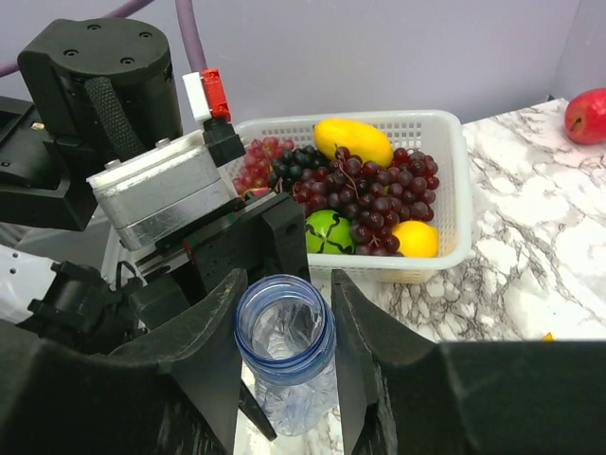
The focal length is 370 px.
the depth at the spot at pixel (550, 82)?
668 mm

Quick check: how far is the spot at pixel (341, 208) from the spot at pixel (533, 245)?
257 mm

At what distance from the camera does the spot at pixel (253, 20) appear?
503 mm

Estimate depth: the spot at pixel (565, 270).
452 mm

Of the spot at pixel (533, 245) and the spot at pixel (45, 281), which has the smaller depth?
The spot at pixel (45, 281)

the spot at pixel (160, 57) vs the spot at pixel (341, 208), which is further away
The spot at pixel (341, 208)

